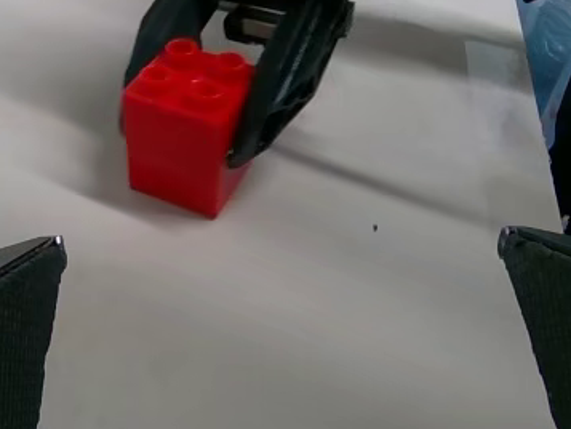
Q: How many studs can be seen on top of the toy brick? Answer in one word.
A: Four
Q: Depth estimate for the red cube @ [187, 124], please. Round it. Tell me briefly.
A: The red cube @ [187, 124] sits 18 cm from the camera.
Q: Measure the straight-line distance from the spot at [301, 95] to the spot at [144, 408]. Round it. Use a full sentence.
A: The vector from the spot at [301, 95] to the spot at [144, 408] has a length of 11 cm.
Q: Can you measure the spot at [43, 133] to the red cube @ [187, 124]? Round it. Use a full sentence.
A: Between the spot at [43, 133] and the red cube @ [187, 124], the distance is 7 cm.
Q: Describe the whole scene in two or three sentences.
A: A black gripper reaches in from the top and holds a red toy brick over a pale, plain surface. Two dark fingers of the camera's own gripper poke in from the left and right edges. At the upper right, the surface ends and some bluish, plastic-looking material is visible.
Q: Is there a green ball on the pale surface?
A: No, there is no green ball on the surface.
